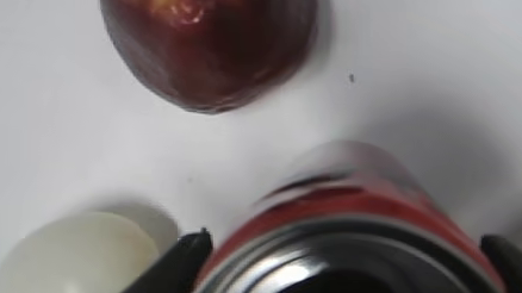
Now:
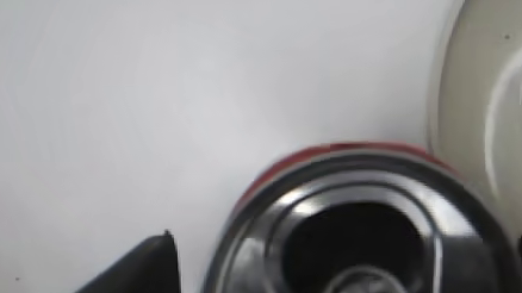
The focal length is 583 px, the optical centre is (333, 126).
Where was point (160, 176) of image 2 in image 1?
out of view
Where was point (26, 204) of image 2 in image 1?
out of view
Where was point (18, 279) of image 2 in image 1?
out of view
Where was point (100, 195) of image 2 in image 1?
out of view
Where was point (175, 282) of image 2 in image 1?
on the gripper
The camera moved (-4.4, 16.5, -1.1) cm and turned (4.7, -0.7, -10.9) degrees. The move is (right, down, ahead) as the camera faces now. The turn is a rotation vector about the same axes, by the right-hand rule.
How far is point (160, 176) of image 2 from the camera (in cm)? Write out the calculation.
Same point in image 1: out of view, so can't triangulate
Depth ≈ 23.1 cm
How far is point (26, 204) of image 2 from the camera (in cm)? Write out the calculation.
Same point in image 1: out of view, so can't triangulate
Depth ≈ 22.9 cm
